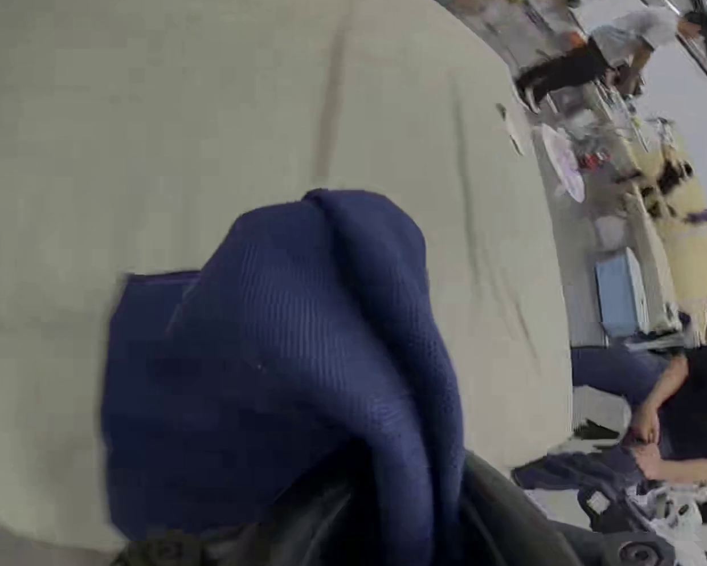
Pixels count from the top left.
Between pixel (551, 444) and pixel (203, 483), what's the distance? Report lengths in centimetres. about 64.7 cm
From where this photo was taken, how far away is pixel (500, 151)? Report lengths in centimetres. about 64.8 cm
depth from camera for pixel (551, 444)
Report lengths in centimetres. about 53.3 cm
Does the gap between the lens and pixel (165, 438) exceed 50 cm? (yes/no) no
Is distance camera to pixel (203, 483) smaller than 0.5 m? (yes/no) yes
